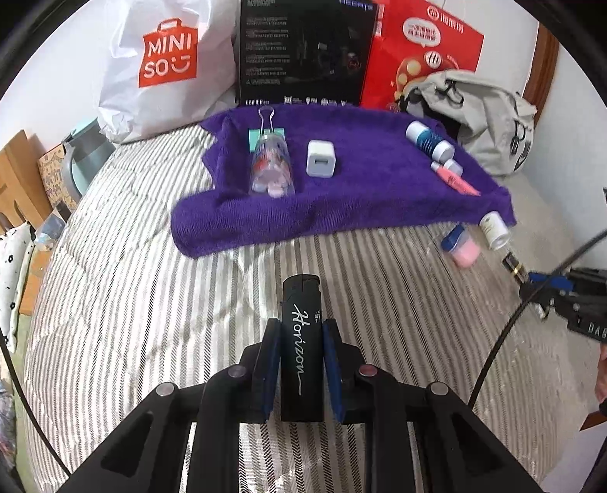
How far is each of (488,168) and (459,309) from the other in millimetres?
329

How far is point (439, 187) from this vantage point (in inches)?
9.97

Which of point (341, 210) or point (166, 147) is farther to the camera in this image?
point (166, 147)

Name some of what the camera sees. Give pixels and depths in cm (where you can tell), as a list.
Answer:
- pink tube [457,182]: 24.8 cm
- white charger [322,159]: 22.1 cm
- purple towel [343,198]: 17.0 cm
- black lighter [302,344]: 10.6 cm
- striped bedspread [130,306]: 13.9 cm
- clear bottle [271,167]

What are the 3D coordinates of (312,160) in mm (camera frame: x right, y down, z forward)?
(8, -85, 222)

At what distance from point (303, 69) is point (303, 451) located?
18.19 inches

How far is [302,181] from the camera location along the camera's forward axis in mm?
227

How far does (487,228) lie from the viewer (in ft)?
0.67

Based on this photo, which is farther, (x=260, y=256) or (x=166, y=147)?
(x=166, y=147)

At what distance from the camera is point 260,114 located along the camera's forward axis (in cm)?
27.9

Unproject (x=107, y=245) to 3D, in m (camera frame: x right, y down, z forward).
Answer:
(-0.188, -0.006, 0.172)

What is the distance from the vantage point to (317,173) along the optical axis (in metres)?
0.23

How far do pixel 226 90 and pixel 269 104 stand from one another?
7.8cm

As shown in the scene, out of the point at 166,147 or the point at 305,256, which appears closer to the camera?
the point at 305,256

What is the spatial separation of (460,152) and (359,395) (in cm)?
36.6

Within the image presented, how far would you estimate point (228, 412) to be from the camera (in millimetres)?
52

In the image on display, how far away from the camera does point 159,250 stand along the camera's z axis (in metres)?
0.17

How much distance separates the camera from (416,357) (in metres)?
0.13
